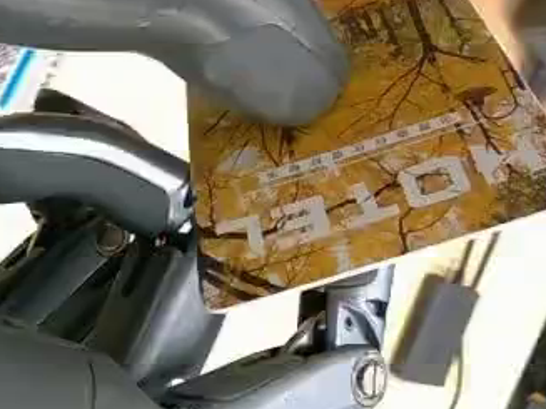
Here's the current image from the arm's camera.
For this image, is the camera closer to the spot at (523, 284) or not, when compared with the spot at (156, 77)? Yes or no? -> No
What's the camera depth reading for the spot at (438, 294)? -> Maybe 0.460m.
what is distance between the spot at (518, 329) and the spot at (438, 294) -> The distance is about 0.163m.
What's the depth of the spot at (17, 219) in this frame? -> Somewhere near 0.267m.
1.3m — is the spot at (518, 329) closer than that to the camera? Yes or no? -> Yes
